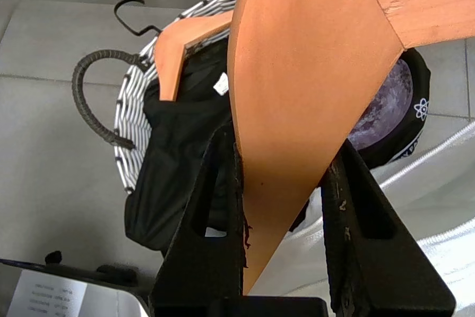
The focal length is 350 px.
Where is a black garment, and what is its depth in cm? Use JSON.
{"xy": [184, 120], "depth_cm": 42.8}
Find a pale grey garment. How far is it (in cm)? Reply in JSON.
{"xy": [382, 116], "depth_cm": 35.5}
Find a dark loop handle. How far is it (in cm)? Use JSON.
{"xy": [104, 132], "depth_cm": 42.7}
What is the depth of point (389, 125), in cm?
34.5
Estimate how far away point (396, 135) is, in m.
0.34
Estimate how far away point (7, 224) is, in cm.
76.2
